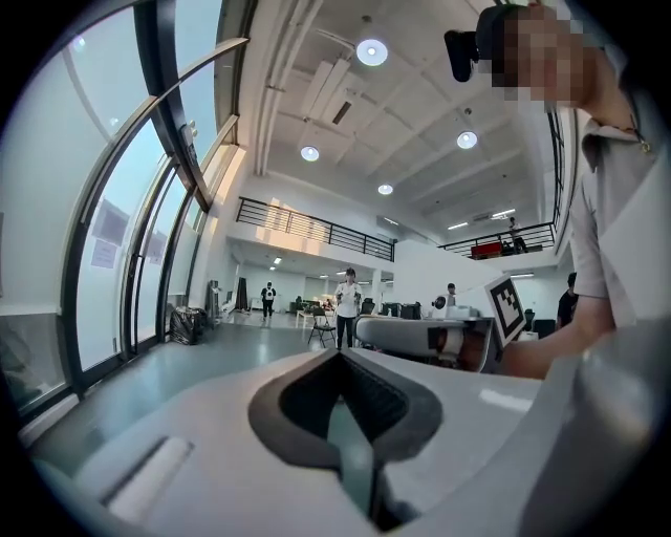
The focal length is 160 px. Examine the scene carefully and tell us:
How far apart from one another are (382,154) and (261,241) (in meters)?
4.967

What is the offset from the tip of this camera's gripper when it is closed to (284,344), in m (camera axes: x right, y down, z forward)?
(-1.084, 1.434, 2.820)

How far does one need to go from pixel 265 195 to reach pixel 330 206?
225.7 cm

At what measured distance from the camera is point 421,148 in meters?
4.173

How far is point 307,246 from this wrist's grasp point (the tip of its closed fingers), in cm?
489.7

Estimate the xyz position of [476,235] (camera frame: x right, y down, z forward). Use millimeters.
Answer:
(7214, -1842, 6638)

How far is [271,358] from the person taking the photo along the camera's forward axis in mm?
2155

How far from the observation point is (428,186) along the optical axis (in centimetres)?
571.7

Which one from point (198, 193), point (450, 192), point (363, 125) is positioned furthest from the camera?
point (450, 192)

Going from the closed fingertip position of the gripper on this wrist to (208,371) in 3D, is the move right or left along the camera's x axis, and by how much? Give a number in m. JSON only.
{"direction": "left", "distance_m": 1.488}

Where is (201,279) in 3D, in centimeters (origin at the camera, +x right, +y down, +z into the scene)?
(-266.0, 17.3, 253.4)

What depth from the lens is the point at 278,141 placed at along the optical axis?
4304mm

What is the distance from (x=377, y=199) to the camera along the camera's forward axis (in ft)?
20.511

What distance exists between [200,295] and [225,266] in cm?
217.5

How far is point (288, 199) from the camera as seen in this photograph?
15.832 ft

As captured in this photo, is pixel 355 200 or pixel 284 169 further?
pixel 355 200

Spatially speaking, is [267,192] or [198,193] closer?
[198,193]

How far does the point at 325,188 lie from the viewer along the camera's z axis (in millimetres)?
5205

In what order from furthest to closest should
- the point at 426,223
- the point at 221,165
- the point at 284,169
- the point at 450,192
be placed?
the point at 426,223
the point at 450,192
the point at 284,169
the point at 221,165

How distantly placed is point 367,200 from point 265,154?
400.0cm

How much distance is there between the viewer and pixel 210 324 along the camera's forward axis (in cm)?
283.9

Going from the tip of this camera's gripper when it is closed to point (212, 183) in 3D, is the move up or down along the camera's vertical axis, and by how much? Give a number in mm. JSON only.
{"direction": "up", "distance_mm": 1995}

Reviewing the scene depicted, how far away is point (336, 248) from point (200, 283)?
395.1 cm

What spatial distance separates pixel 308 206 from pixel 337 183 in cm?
146.0

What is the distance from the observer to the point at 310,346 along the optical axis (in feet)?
9.994

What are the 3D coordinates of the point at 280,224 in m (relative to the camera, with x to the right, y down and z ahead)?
(-1.785, -1.414, 4.638)

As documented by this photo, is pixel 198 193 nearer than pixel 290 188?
Yes
